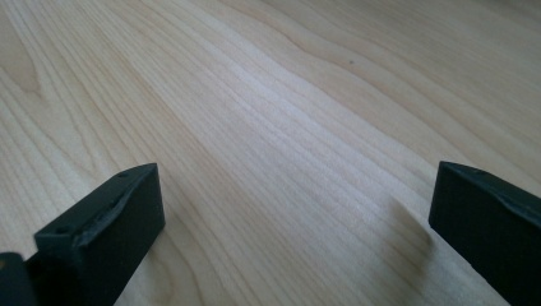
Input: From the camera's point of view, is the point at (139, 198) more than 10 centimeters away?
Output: no
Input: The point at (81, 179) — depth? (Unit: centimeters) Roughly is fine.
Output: about 14 centimeters
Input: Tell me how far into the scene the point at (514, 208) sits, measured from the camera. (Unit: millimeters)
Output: about 65 millimeters
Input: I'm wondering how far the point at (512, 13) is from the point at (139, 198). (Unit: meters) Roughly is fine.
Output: about 0.25 meters
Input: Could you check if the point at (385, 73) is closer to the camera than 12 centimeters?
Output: no
